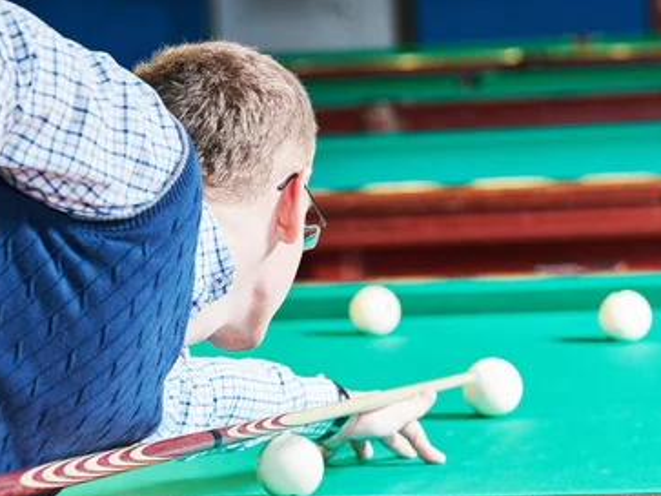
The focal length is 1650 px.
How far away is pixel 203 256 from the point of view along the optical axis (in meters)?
1.70

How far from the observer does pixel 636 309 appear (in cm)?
262

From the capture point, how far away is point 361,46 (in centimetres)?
1128

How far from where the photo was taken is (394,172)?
4.46m

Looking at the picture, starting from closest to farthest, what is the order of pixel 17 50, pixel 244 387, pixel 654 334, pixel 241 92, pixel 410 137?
pixel 17 50
pixel 241 92
pixel 244 387
pixel 654 334
pixel 410 137

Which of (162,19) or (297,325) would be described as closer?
(297,325)

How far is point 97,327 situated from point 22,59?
290 mm

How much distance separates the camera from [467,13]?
438 inches

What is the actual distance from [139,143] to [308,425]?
56cm

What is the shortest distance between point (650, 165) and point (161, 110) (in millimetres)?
3185

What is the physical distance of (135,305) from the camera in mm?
1521

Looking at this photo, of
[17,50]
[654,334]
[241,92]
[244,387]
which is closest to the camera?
[17,50]

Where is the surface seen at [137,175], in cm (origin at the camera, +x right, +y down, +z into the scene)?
(-17, -6, 144)

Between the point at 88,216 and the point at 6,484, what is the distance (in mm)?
238

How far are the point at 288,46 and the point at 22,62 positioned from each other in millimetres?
10075

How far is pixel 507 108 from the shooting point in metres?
5.76

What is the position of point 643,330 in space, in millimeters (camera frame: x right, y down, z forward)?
(500, 132, 2634)

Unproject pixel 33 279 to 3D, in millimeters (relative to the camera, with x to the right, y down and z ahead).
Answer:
(-259, 28, 1445)

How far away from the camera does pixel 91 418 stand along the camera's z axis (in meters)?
1.59

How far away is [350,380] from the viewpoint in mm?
2406

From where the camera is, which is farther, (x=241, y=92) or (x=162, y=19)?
(x=162, y=19)

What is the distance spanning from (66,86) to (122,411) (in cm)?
40

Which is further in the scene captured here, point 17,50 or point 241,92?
point 241,92
